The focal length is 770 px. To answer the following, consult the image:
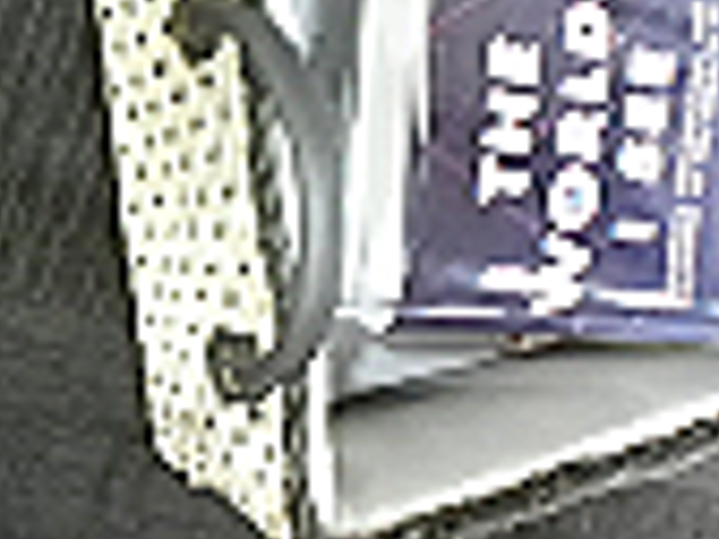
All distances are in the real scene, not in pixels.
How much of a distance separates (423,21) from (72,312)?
231 millimetres

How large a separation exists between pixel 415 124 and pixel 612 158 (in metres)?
0.097

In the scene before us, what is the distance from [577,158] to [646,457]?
0.470 ft

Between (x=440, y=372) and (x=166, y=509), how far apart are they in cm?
17.5

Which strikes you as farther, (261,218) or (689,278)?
(689,278)

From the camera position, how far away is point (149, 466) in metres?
0.412

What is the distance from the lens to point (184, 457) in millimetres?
378

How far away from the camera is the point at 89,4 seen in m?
0.386

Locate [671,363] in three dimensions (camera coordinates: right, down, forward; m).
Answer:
(0.170, 0.053, 0.457)

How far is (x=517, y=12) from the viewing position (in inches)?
11.59

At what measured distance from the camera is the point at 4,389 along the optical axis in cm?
36.6

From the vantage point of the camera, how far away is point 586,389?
42.0 cm

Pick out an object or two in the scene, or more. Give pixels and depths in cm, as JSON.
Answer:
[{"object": "dark loop handle", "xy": [320, 175], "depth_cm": 21.9}, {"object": "dark blue book", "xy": [620, 132], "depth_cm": 32.6}, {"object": "basket", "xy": [184, 218], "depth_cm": 33.0}]

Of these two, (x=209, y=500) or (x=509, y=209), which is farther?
(x=209, y=500)

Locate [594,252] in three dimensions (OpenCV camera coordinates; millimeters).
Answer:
(92, -7, 323)

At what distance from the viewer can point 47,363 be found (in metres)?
0.378

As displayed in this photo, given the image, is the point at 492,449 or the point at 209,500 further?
the point at 209,500

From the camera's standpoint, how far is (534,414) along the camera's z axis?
386mm
